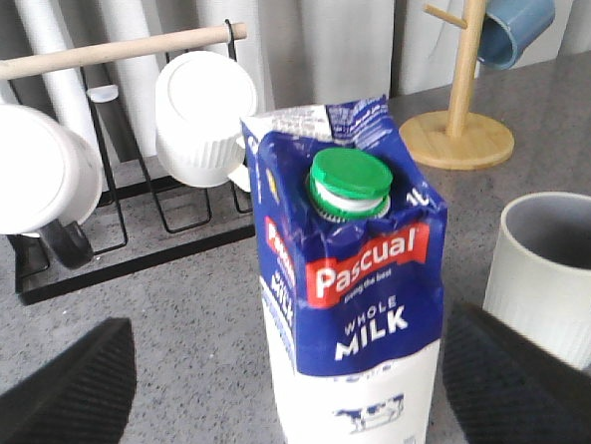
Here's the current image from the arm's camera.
To end up at the green cap located at <349, 182>, should the rack located at <149, 222> be nudged left or right? -> Right.
From the camera's point of view, does the rack located at <149, 222> need to move closer or farther to get to the green cap located at <349, 182>? -> Closer.
